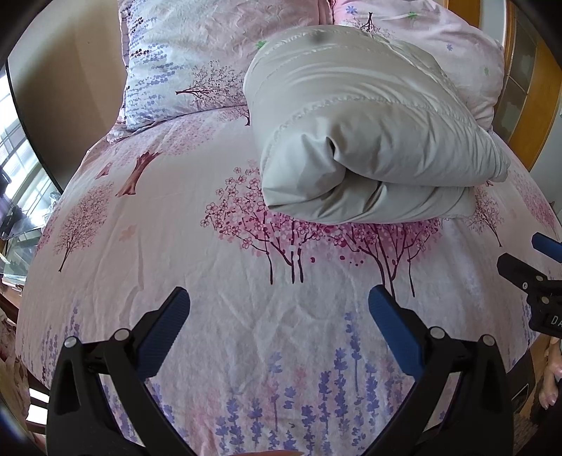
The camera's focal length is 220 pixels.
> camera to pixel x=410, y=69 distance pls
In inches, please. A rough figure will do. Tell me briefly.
Looking through the camera, pixel x=410, y=69 is about 4 inches away.
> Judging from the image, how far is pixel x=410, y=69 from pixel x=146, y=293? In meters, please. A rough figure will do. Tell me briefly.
Measured point to point, pixel x=410, y=69 and pixel x=146, y=293 are 0.29 meters apart.
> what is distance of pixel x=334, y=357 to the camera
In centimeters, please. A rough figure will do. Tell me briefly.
Measured from the camera, pixel x=334, y=357 is 12 centimeters away.
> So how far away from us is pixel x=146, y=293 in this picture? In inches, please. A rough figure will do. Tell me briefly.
From the viewpoint of this photo, pixel x=146, y=293 is 6 inches away.
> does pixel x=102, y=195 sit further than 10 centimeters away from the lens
Yep.
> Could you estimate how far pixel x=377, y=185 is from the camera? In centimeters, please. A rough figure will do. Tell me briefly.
The camera is separated from pixel x=377, y=185 by 13 centimeters.
